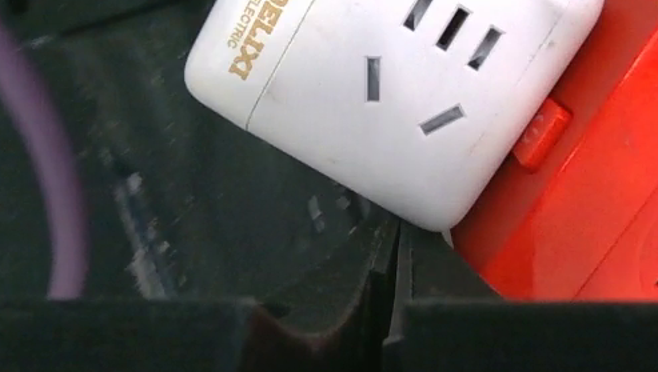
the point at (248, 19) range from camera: 9.7 cm
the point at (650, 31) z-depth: 7.9 cm
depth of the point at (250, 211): 17.4 cm
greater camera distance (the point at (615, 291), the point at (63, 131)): the point at (63, 131)
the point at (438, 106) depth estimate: 9.6 cm
